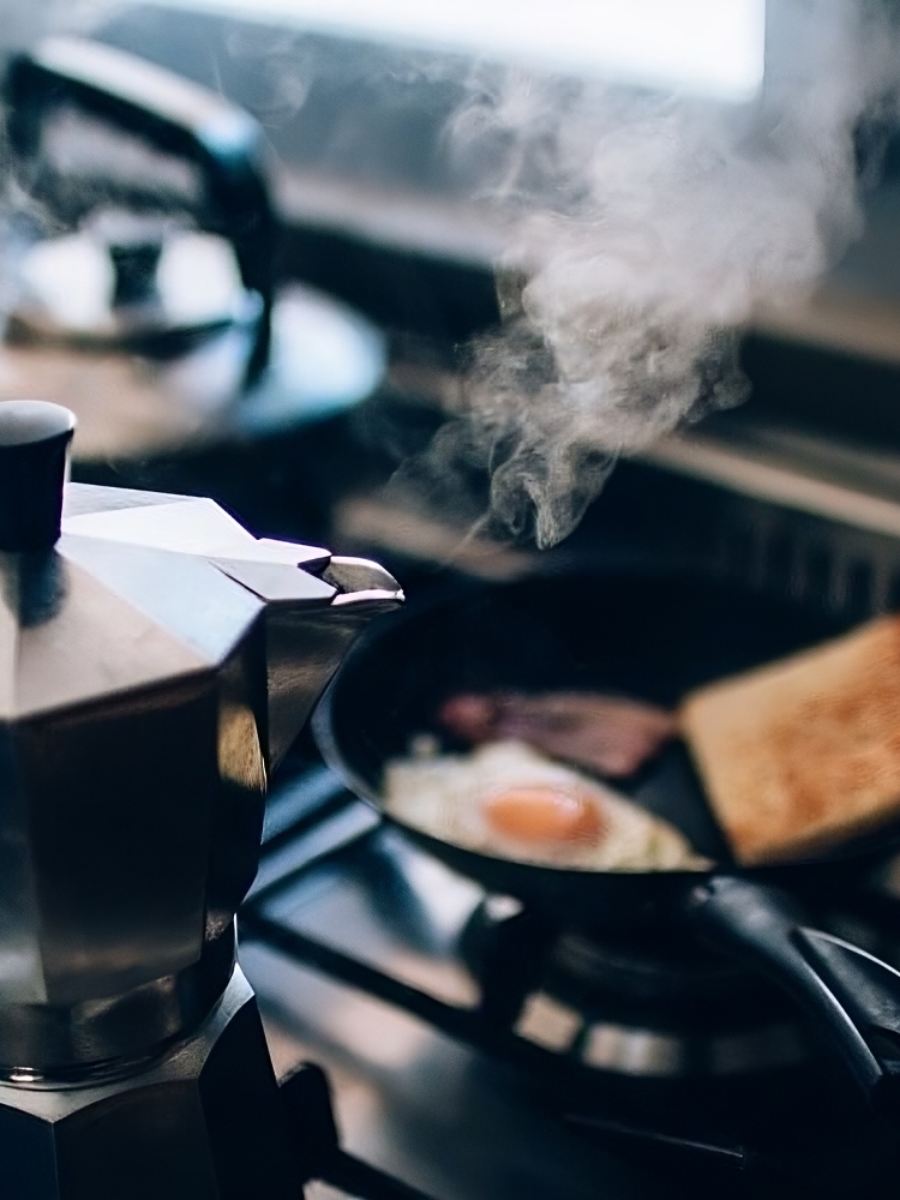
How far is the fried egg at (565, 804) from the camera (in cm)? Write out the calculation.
Endpoints: (382, 789), (713, 862)
True size ~ 15.4 cm
Apparent size = sqrt((713 - 382)**2 + (862 - 789)**2) = 339 px
Focal length ~ 1720 px
Depth = focal length * true size / apparent size = 1720 * 15.4 / 339 = 78.1 cm
